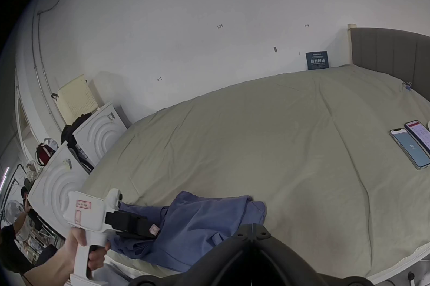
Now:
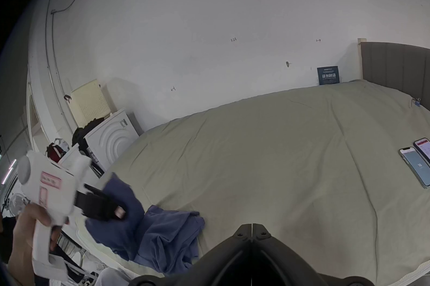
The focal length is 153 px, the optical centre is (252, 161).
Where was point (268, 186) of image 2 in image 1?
[254, 167]
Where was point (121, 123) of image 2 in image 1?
[109, 117]
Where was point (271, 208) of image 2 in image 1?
[257, 190]
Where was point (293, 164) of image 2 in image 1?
[279, 146]
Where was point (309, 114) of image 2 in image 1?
[297, 97]
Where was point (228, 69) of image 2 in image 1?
[215, 56]
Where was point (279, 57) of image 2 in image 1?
[266, 43]
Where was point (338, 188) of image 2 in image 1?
[327, 168]
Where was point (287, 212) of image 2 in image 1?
[274, 193]
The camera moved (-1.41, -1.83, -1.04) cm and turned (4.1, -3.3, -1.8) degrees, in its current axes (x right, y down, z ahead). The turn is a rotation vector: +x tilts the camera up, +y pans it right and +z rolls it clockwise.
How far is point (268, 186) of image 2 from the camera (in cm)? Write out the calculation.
Match in image 1: (254, 167)
Lens distortion: small
Without the rotation = (254, 167) rotated by (-4.1, 3.3, 1.8) degrees = (263, 178)
Disparity in y = 178 - 186 = -8 px, too small to triangulate
Estimated depth ≈ 35.9 cm
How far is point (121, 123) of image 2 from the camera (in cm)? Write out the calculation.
Match in image 1: (109, 117)
Lens distortion: too large to triangulate
Estimated depth ≈ 111.3 cm
